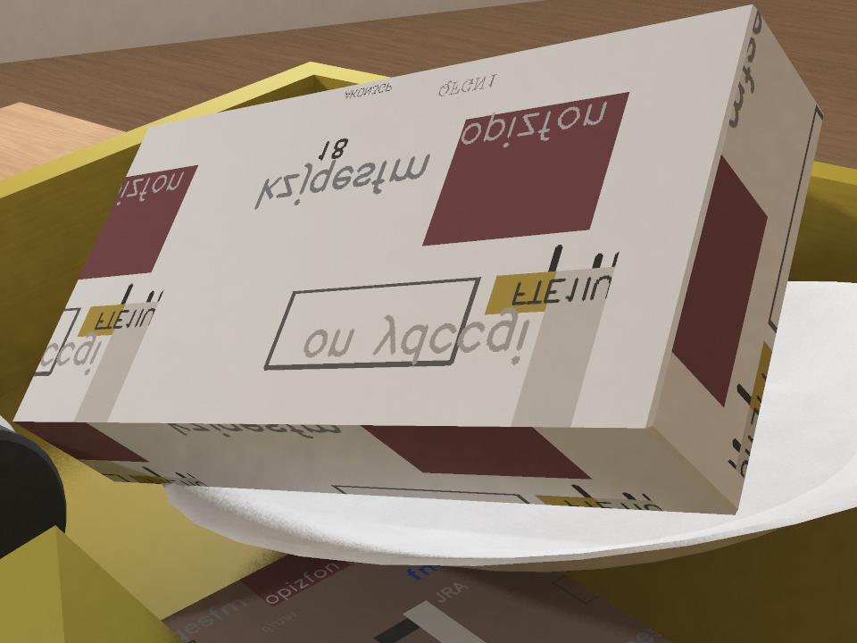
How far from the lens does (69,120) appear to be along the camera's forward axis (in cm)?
78.2

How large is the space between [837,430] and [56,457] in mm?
253

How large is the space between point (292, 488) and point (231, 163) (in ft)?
0.273

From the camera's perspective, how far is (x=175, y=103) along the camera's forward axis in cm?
294.9

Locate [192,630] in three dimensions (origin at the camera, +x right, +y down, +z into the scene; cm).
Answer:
(-5.7, 7.5, 33.2)

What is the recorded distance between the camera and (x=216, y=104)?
0.560 m

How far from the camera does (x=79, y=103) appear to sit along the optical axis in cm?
296.8

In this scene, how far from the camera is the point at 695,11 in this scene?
3.492m

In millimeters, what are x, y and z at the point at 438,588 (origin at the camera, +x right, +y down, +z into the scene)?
(3, 67, 344)

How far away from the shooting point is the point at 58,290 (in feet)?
1.664

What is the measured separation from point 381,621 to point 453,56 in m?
2.946

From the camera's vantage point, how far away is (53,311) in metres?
0.508

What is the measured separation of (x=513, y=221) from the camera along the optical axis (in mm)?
271

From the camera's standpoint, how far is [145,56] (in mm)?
3270

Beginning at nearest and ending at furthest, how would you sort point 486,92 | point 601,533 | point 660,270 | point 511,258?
point 660,270
point 511,258
point 486,92
point 601,533

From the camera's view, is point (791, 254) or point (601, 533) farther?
point (601, 533)

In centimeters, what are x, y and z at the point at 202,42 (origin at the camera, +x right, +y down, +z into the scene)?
(-55.3, -68.2, 336.6)

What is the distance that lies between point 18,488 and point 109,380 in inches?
1.86

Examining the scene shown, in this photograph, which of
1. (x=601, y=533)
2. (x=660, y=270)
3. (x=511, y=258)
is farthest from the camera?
(x=601, y=533)

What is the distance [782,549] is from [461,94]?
183 mm

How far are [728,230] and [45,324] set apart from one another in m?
0.323

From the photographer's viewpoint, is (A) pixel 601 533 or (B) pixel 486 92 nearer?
(B) pixel 486 92
